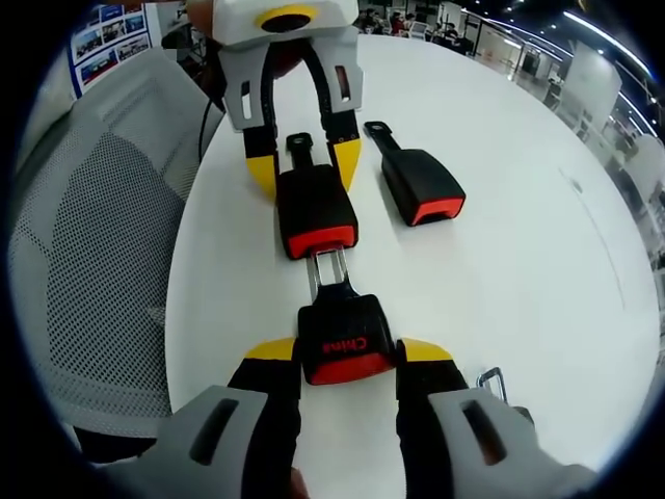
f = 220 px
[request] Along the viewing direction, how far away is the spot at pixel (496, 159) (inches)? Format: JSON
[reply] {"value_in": 9.1}
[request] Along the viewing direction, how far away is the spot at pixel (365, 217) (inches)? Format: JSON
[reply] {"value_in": 7.1}
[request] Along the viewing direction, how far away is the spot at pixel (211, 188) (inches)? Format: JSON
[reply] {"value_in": 8.0}
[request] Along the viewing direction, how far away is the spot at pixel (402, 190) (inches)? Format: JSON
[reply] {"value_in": 6.4}
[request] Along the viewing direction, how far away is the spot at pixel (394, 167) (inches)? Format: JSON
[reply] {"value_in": 6.8}
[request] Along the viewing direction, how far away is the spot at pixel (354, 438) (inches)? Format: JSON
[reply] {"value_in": 3.9}
